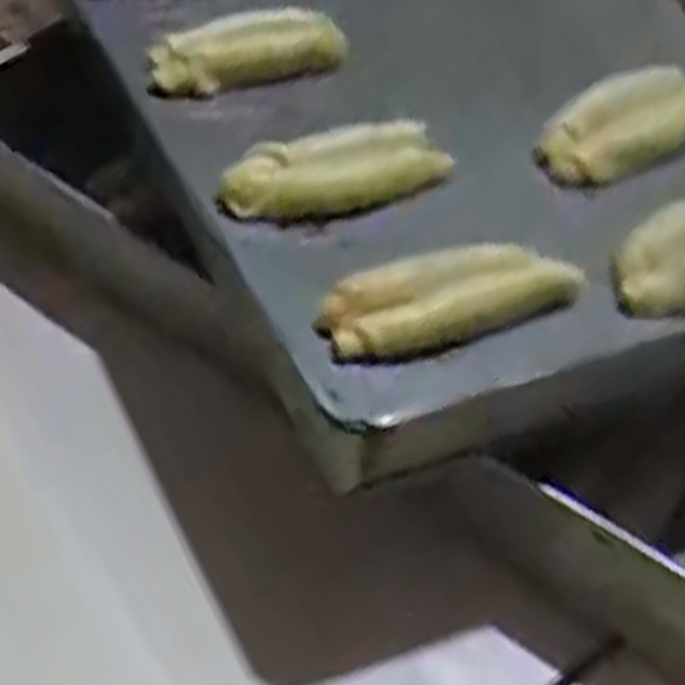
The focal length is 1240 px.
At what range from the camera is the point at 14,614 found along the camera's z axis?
599 millimetres

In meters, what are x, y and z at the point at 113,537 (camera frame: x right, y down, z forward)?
(-0.116, 0.098, 0.616)

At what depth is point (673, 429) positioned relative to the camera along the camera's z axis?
48.0 centimetres

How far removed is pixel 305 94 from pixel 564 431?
38.4 cm

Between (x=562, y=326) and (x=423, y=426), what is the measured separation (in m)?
0.11

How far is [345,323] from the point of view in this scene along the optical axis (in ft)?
1.57

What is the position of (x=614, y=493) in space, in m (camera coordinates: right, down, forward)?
(0.104, 0.059, 0.484)

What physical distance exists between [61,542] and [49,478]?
0.108ft

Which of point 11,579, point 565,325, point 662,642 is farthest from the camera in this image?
point 11,579

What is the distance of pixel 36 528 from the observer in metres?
0.61

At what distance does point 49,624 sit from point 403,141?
292 mm

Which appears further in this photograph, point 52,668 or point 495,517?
point 52,668

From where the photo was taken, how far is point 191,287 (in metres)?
0.57

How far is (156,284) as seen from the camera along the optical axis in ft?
1.88

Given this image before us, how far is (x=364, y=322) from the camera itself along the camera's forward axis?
47.9 cm

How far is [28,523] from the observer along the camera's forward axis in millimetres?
607

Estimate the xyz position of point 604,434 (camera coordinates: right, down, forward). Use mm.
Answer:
(97, 35, 469)

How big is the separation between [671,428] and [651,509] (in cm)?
3.5

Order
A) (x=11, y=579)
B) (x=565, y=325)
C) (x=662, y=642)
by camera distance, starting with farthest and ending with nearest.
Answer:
(x=11, y=579) > (x=565, y=325) > (x=662, y=642)

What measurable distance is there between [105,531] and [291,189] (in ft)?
0.67

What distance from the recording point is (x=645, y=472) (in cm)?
48.4

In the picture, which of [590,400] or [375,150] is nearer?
[590,400]

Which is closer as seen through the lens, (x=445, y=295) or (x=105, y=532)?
(x=445, y=295)
